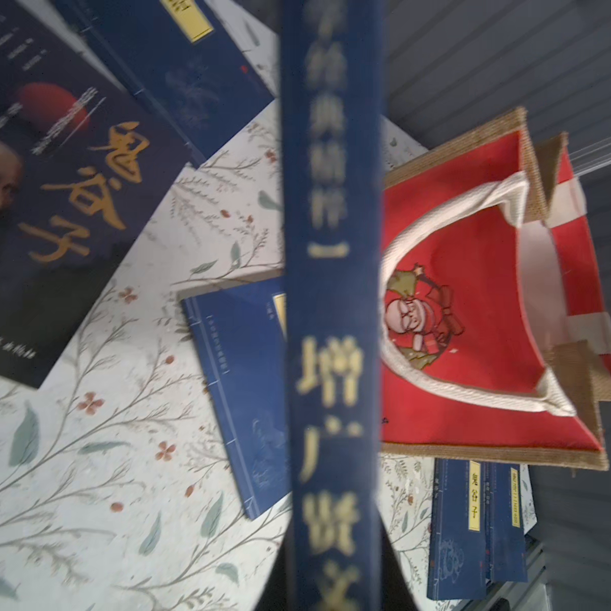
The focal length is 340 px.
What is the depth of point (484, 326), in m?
0.28
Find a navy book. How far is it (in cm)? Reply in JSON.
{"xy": [11, 170], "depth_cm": 21.6}
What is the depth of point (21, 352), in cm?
20.2
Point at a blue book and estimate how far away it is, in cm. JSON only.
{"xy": [235, 316], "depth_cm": 31.1}
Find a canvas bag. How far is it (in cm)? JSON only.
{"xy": [534, 393], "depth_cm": 23.8}
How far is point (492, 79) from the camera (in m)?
0.53
